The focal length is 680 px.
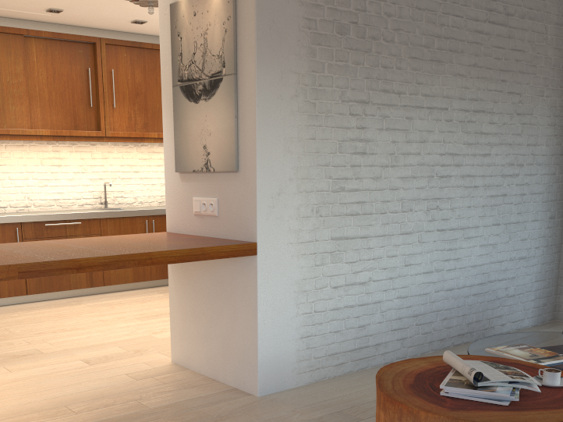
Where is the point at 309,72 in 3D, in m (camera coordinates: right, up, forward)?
(0.15, 0.77, 4.07)

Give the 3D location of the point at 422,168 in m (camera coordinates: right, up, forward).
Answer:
(0.94, 0.27, 4.77)

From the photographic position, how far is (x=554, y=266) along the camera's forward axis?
236 inches

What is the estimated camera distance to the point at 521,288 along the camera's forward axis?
18.6 ft

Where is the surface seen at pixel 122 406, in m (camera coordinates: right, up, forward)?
(-0.91, -1.11, 3.74)

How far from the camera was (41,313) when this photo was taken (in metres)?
6.36

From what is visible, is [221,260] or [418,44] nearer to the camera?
[221,260]

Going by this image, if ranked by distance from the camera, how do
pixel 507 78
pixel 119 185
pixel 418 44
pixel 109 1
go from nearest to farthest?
pixel 418 44, pixel 507 78, pixel 109 1, pixel 119 185

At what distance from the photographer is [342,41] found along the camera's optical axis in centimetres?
423

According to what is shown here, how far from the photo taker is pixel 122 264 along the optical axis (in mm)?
3326

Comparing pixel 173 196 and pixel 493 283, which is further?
pixel 493 283

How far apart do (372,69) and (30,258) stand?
2.38m

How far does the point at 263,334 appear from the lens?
3.93 meters

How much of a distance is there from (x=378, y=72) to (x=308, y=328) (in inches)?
64.3

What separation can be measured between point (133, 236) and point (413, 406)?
237 cm

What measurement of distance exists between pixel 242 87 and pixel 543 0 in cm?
285

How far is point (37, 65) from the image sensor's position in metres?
7.16

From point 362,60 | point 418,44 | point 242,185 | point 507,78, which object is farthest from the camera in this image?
point 507,78

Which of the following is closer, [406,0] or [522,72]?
[406,0]

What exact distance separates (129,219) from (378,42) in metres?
4.08

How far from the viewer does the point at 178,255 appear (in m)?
3.54

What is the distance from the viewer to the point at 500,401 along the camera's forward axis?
8.21 feet

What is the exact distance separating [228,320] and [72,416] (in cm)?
109
